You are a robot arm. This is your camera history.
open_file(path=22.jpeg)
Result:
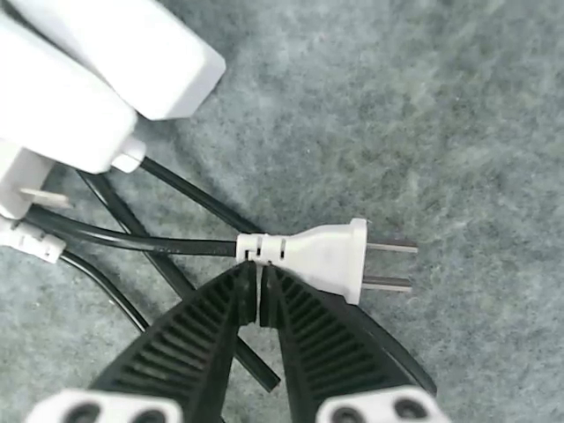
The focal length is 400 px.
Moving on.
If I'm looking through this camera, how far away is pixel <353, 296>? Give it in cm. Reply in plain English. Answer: Looks like 11.8 cm.
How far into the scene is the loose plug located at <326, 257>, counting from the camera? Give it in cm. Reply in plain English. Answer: Maybe 11.6 cm.
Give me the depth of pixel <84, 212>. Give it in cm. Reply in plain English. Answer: Depth: 12.7 cm.
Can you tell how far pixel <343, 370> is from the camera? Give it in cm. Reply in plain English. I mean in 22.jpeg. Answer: It's about 8.4 cm away.
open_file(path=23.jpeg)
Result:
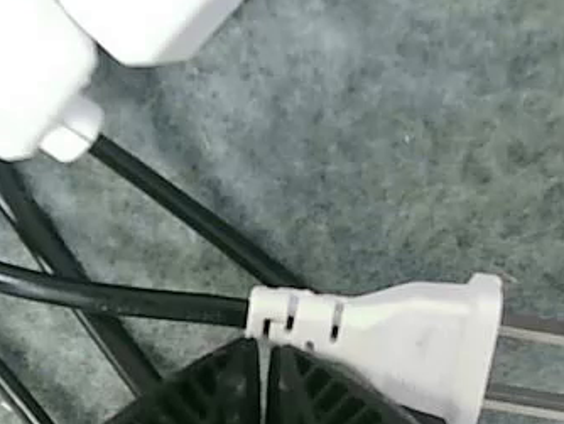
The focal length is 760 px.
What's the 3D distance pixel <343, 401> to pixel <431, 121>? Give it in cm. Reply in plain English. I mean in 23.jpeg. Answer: roughly 4.7 cm
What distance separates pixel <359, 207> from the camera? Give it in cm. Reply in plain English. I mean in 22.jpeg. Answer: Estimated at 12.7 cm.
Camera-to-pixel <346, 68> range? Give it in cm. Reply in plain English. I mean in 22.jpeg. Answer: Roughly 11.6 cm from the viewpoint.
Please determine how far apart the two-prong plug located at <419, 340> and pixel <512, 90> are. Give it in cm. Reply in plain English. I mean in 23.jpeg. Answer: Roughly 4.2 cm.
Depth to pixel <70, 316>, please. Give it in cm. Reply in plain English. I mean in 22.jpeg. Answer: Roughly 13.5 cm from the viewpoint.
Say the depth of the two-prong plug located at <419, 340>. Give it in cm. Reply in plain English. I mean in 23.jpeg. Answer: About 11.4 cm.
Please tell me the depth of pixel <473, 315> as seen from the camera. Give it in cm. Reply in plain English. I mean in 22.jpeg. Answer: That's 13.8 cm.
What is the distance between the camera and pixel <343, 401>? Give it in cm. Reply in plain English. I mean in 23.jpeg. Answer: Maybe 10.5 cm.
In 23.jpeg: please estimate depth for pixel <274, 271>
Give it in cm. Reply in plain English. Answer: I'd say 12.6 cm.
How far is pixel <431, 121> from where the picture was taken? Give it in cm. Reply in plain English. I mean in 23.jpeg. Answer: Close to 12.2 cm.
